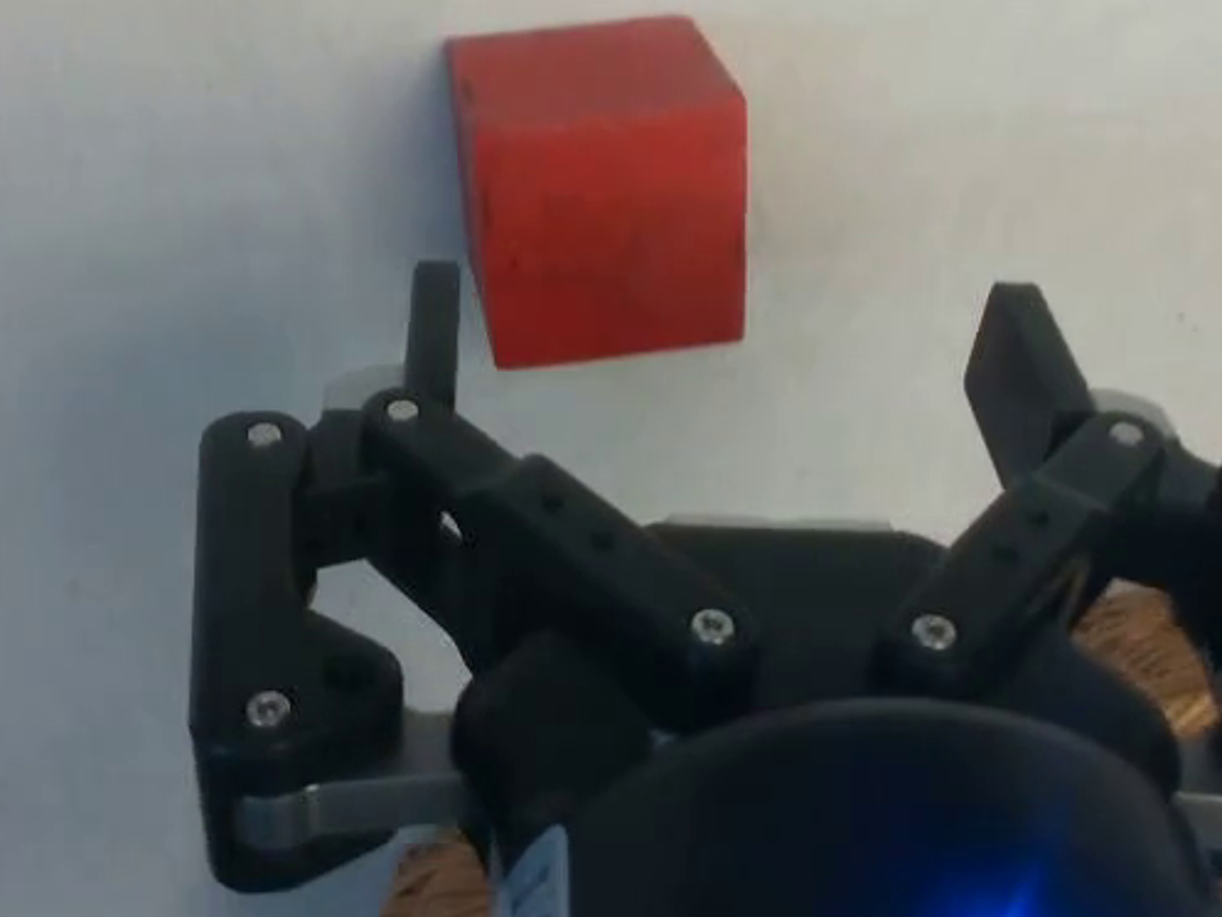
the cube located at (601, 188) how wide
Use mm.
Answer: About 49 millimeters.
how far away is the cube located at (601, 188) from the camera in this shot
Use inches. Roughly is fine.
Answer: About 10 inches.
